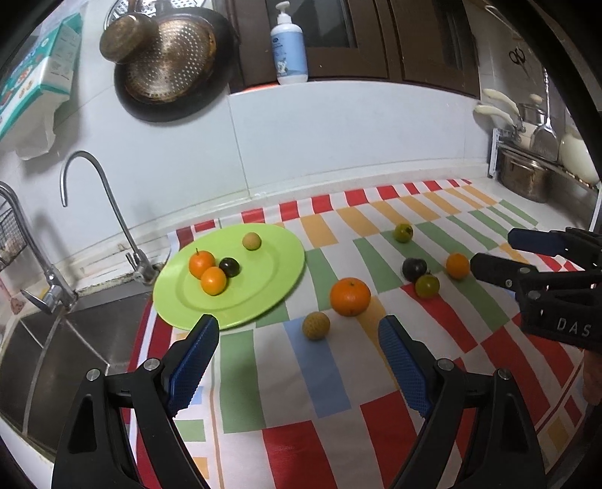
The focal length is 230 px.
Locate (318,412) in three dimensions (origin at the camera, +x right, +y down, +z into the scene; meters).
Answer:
(0.016, 0.125, 0.152)

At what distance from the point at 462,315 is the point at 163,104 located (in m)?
0.50

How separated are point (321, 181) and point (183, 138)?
0.28m

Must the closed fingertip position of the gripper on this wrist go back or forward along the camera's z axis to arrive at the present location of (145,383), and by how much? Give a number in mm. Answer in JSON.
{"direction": "back", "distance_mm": 74}

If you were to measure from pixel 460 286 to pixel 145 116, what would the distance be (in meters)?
0.54

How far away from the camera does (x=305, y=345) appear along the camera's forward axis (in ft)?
0.68

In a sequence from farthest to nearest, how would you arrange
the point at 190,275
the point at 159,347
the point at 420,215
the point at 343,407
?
the point at 420,215, the point at 190,275, the point at 159,347, the point at 343,407

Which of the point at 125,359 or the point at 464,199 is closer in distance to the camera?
the point at 125,359

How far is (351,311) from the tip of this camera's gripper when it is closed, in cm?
10.2

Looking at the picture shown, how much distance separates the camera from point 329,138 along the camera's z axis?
0.40 meters

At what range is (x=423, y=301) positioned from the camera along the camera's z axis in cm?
22.5

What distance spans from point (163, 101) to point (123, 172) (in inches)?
6.39

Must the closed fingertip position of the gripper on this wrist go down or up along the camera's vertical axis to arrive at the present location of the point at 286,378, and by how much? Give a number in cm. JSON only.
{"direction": "down", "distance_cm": 7.3}

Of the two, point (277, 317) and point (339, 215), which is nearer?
point (277, 317)

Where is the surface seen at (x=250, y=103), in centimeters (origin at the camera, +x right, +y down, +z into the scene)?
(-8.4, -26.4, 33.2)

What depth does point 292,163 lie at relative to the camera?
1.359 feet

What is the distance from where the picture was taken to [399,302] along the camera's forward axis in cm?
23.1

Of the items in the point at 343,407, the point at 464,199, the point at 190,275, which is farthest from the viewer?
the point at 464,199

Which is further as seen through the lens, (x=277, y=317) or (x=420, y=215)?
(x=420, y=215)

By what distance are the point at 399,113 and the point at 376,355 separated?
0.47 m

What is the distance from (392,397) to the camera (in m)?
0.15

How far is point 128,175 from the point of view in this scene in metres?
0.34

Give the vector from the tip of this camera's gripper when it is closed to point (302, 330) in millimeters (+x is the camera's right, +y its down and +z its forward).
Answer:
(4, 36, 80)

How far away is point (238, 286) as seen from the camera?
0.29m

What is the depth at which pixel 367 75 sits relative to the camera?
0.39m

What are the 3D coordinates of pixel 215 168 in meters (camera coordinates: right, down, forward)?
(-0.152, -0.159, 0.383)

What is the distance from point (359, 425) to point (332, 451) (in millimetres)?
29
